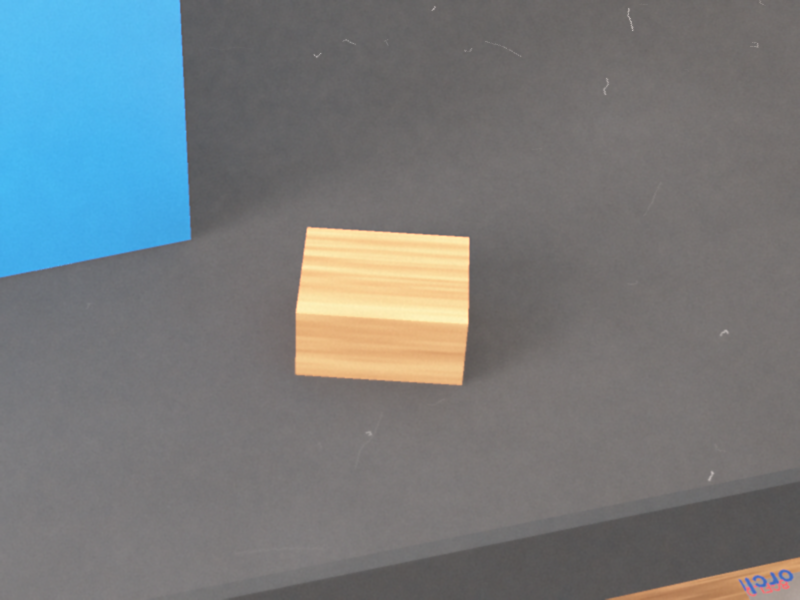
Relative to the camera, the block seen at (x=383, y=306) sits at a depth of 0.333 meters.
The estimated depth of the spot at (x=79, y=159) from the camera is 0.347 meters.
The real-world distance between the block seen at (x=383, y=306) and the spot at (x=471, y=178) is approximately 0.074 meters.
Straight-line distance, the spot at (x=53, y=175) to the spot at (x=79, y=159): 0.007 meters.
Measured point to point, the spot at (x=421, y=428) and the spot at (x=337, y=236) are 0.047 meters apart.
